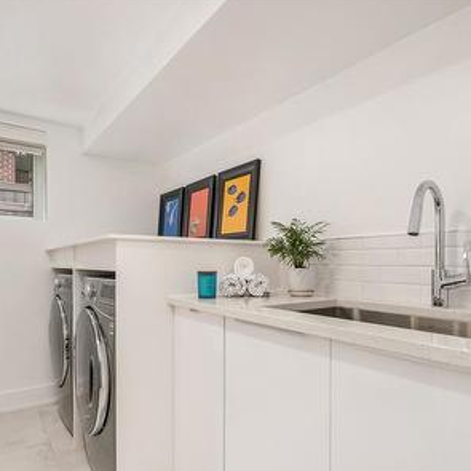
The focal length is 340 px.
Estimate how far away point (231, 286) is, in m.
1.56
